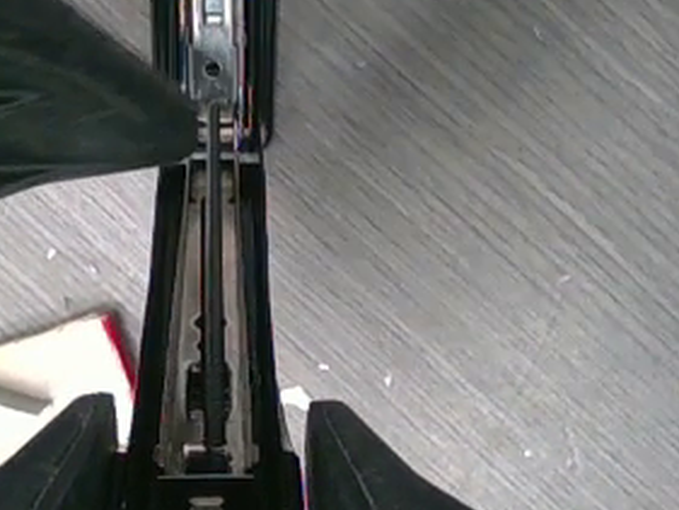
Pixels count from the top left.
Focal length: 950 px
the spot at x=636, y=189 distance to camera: 26 cm
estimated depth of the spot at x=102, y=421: 13 cm
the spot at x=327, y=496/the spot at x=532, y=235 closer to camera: the spot at x=327, y=496
